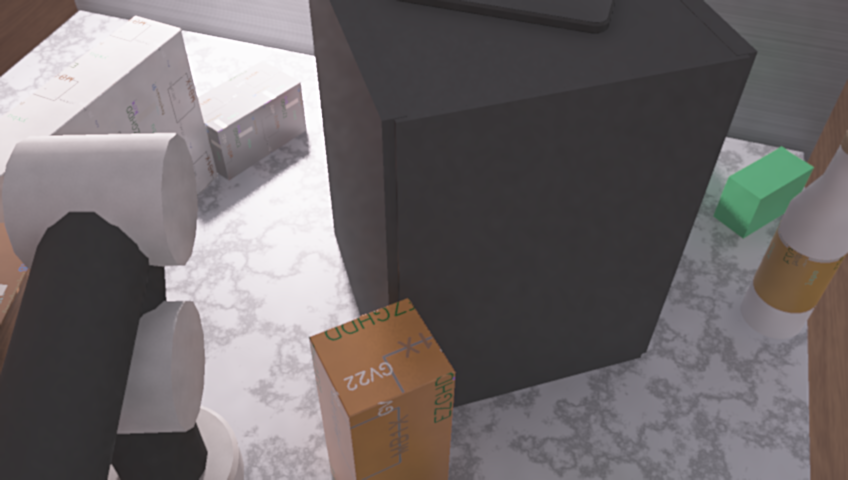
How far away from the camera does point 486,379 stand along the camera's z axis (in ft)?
2.251

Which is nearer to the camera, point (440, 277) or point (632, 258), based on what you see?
point (440, 277)

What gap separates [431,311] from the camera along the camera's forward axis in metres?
0.591

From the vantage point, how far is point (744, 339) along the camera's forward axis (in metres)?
0.758

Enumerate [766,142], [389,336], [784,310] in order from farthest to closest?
[766,142] → [784,310] → [389,336]

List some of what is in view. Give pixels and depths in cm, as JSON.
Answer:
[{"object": "box", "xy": [384, 397], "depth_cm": 48.7}]

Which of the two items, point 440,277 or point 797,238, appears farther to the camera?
point 797,238

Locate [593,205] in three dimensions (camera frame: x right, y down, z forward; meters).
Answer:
(0.121, -0.025, 0.559)

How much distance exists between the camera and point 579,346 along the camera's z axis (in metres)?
0.694

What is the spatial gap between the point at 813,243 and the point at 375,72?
1.374 feet

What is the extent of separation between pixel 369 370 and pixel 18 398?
0.654 feet

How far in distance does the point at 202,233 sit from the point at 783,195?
627 millimetres

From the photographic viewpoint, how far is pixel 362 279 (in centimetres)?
69.4

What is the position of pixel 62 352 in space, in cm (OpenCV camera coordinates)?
(-19.9, 6.2, 43.2)

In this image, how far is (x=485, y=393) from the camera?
2.306 feet

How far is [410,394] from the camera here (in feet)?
1.619

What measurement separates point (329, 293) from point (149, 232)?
32.5 centimetres

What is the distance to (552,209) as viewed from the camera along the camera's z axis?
548 millimetres
